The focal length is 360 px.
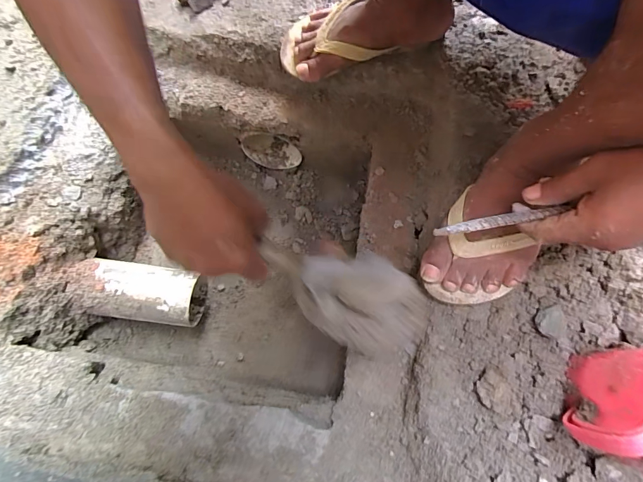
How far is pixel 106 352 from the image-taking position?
579 mm

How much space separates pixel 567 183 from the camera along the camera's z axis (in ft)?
0.98

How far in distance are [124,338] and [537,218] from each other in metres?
0.62

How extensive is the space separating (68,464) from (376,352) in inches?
13.75

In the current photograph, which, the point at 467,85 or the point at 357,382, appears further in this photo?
the point at 467,85

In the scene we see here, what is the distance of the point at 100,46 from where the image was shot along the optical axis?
258 millimetres

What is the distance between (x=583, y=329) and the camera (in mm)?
394

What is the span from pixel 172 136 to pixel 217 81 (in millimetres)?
375

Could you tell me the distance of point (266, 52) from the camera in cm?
55.0

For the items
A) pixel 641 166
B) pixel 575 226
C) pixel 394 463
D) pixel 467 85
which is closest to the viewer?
pixel 641 166

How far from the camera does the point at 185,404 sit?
1.405 feet

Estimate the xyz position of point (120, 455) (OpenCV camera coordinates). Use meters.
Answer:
(-0.222, 0.238, 0.396)

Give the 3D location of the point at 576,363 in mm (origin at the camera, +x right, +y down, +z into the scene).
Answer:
(266, 128, 374)

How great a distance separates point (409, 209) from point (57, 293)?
1.680 feet

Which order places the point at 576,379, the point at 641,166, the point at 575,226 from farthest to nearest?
1. the point at 576,379
2. the point at 575,226
3. the point at 641,166

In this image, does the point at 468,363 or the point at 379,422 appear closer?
the point at 468,363

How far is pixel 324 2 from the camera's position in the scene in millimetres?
562

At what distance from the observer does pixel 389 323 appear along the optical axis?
0.32 meters

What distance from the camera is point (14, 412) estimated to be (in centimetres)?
41.5

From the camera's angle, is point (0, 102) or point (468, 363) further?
point (0, 102)

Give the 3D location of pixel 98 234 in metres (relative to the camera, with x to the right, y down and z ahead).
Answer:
(-0.354, -0.010, 0.568)

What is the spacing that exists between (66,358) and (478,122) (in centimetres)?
61.4

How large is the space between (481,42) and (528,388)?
476 mm
